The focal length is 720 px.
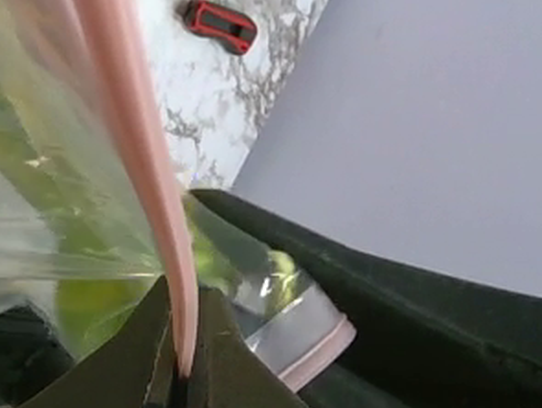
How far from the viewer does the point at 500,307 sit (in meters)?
0.18

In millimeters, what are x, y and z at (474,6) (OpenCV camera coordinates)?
(262, -255, 949)

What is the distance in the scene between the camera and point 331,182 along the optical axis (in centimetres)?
94.0

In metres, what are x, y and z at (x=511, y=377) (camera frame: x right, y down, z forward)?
(0.057, 0.042, 0.176)

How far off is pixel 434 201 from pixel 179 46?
40.0cm

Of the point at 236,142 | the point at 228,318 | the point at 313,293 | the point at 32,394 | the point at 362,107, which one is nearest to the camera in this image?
the point at 228,318

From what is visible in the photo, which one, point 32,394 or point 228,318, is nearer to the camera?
point 228,318

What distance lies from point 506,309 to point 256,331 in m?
0.06

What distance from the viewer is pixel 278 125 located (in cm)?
97.0

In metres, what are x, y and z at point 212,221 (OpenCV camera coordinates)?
(-0.015, 0.004, 0.177)

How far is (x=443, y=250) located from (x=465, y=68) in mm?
235

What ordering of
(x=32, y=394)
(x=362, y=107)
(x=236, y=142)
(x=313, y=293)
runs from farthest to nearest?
1. (x=362, y=107)
2. (x=236, y=142)
3. (x=32, y=394)
4. (x=313, y=293)

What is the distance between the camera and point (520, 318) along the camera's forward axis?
0.18 m

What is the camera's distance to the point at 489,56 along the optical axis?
36.61 inches

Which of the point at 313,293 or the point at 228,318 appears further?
the point at 313,293

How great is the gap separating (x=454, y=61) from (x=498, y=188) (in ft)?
0.57

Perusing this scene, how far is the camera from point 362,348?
0.19 m

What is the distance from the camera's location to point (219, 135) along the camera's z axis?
0.83m

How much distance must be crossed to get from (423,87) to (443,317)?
80.1 centimetres

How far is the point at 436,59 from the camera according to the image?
944 mm

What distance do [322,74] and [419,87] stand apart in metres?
0.13

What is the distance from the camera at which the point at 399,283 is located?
0.18 metres

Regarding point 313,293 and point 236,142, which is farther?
point 236,142
